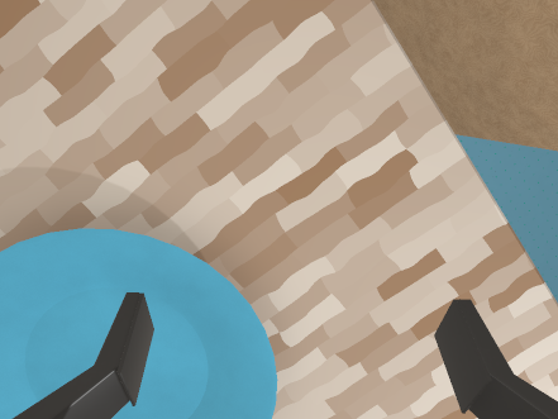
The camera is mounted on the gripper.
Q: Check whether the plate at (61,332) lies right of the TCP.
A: nope
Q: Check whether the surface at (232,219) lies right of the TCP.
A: nope
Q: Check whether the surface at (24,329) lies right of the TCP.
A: nope
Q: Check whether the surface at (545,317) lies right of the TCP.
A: yep
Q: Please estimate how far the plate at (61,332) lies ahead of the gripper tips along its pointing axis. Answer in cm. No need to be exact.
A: 8
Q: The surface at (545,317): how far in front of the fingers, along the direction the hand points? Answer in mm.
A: 95
